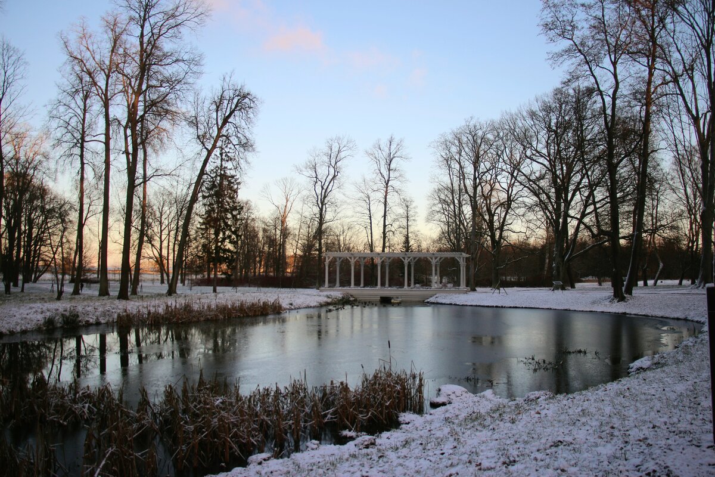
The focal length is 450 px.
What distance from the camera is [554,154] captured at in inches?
1220

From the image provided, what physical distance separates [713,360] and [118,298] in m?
20.6

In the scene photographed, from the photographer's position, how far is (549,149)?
102 feet

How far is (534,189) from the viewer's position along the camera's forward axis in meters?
32.2

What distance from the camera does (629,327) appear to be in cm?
1566

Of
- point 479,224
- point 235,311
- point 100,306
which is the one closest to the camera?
point 100,306

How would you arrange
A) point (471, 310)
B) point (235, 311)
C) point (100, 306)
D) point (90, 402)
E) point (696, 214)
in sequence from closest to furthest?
point (90, 402) → point (100, 306) → point (235, 311) → point (471, 310) → point (696, 214)

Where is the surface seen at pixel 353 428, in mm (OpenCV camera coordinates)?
(-50, 2457, 5844)

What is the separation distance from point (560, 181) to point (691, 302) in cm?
1348

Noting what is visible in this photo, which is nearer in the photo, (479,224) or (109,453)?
(109,453)

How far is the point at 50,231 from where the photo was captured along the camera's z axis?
122 feet

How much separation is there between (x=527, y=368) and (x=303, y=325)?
9.53 meters

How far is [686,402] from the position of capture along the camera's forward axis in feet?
15.2

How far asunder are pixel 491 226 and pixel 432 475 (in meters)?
32.9

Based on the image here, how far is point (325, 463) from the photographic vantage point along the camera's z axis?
4562 mm

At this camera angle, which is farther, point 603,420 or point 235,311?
point 235,311

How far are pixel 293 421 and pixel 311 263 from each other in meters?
46.7

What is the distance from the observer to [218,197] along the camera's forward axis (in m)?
32.8

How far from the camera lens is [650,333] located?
13.9 m

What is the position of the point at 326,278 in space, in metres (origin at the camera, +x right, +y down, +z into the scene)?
(-2.51, 3.29, 36.97)

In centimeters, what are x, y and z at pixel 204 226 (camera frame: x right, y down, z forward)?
(-1357, -103, 3994)

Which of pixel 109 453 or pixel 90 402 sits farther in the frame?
pixel 90 402

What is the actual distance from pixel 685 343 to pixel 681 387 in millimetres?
6552
